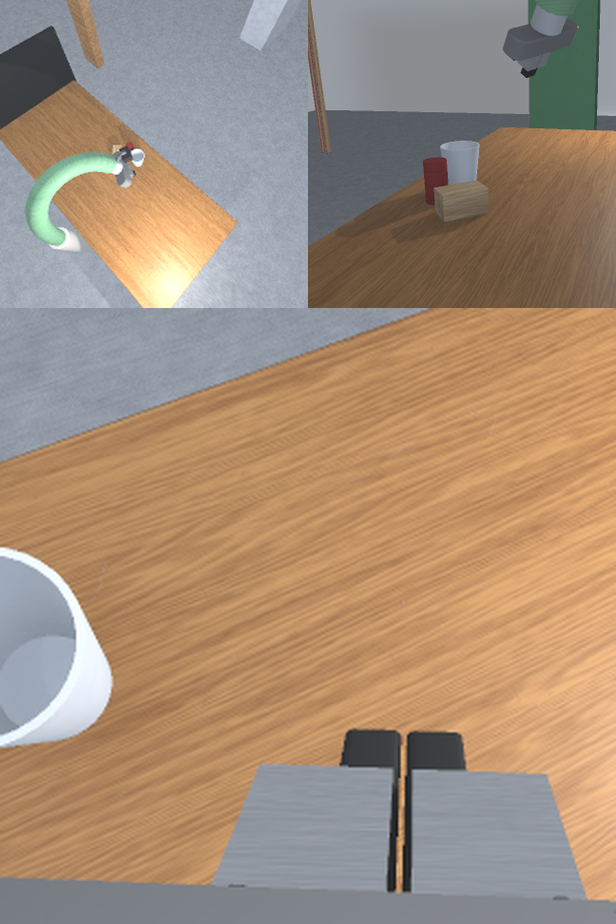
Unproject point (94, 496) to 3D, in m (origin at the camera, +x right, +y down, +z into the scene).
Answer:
(-0.097, -0.055, 0.350)

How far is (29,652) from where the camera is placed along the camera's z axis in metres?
0.33

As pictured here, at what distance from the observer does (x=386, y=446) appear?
0.36m

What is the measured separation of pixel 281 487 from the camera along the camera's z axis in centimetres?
35.3

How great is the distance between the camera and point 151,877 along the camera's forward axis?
30.6 centimetres

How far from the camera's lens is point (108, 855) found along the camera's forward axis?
30.8cm

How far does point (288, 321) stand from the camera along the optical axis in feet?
3.73

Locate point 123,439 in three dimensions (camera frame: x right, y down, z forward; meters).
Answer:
(-0.086, -0.083, 0.358)

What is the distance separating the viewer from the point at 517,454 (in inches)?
14.21

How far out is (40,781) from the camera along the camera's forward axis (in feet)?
1.04

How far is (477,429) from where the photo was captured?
1.195 feet

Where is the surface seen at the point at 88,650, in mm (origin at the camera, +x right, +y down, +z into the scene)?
(-74, 12, 257)
